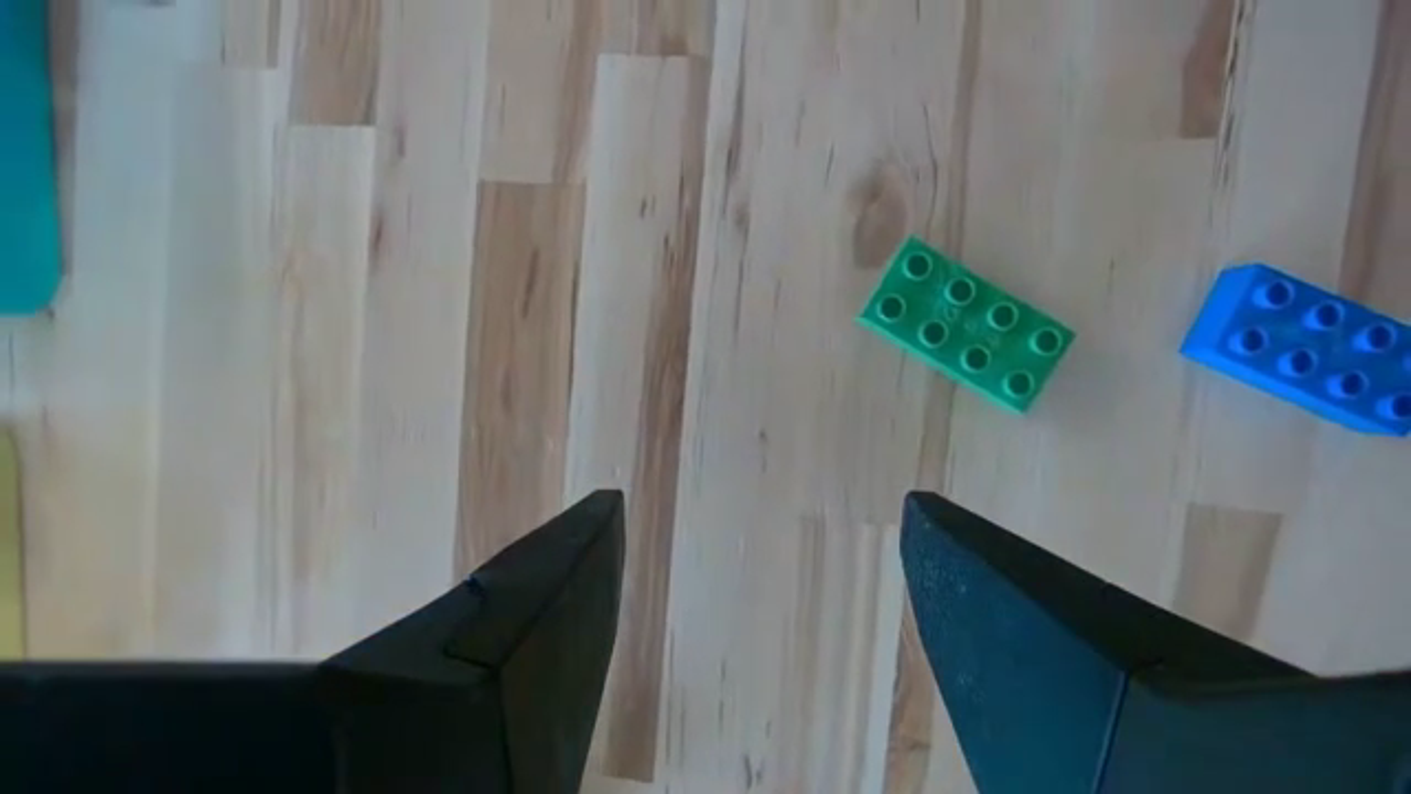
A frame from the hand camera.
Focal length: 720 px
- If the image were mirrored left to right before planning, on which side, left or right, would the green block at pixel column 938, row 309 appear?
- Left.
- If the arm must approach the blue block at pixel column 1295, row 340 from the side without crossing over the green block at pixel column 938, row 309 in the image, should it come from the right or left?
- Right.
